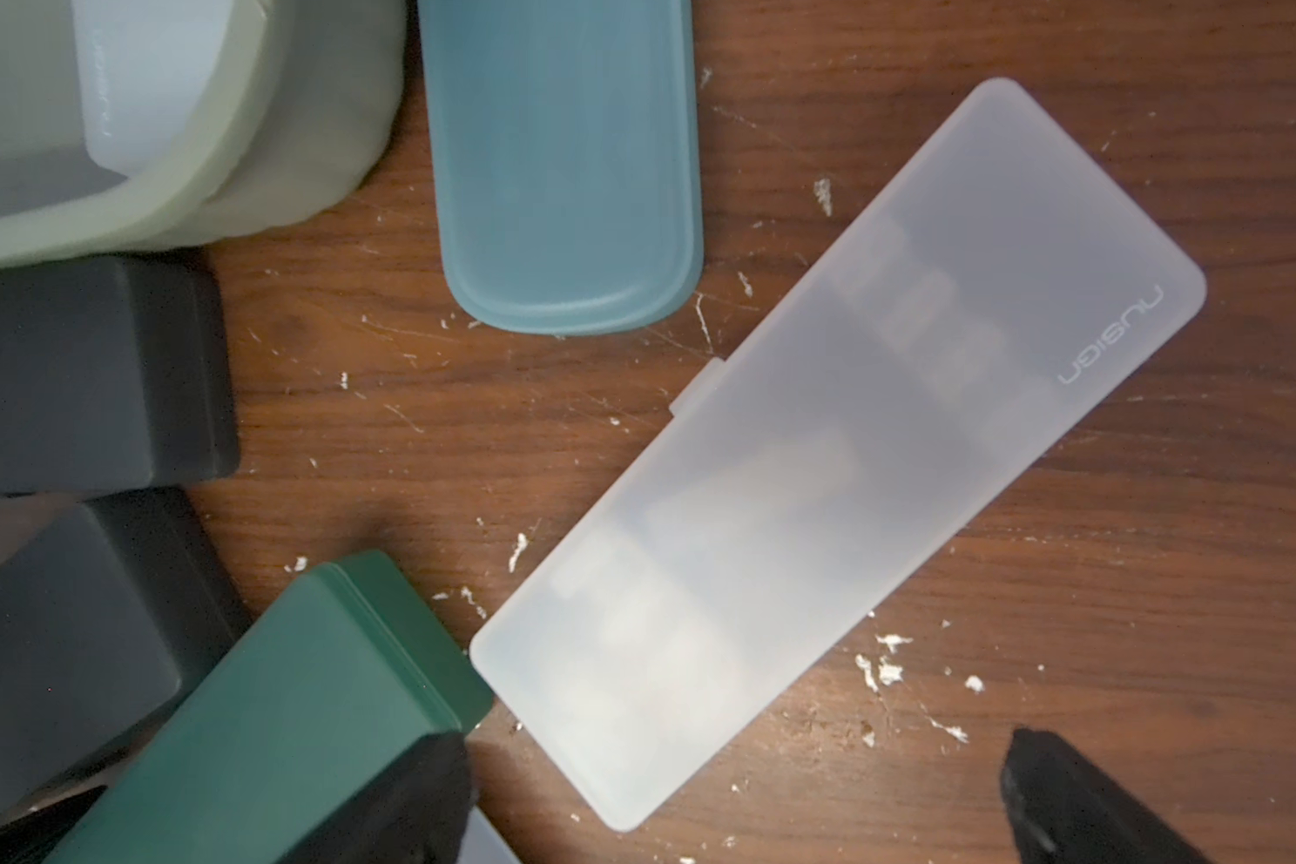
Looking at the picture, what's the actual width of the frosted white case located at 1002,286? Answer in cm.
6.8 centimeters.
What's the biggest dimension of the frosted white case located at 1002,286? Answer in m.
0.195 meters.
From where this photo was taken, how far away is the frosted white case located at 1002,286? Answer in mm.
139 millimeters.
